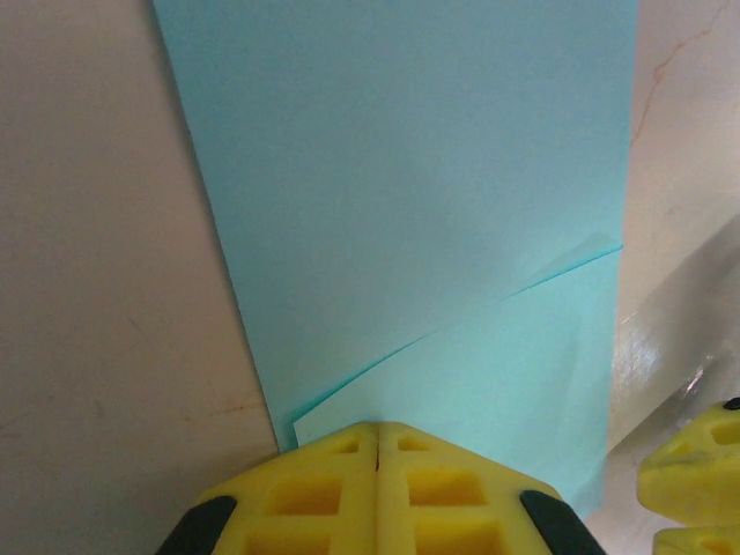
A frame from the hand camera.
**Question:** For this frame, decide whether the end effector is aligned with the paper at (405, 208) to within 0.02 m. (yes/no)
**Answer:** No

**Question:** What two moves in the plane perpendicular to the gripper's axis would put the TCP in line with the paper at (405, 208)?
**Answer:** 0.5 cm to the right, 4.8 cm up

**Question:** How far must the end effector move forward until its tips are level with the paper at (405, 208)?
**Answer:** ~0.9 cm

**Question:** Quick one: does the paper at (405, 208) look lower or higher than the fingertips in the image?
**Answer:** Higher

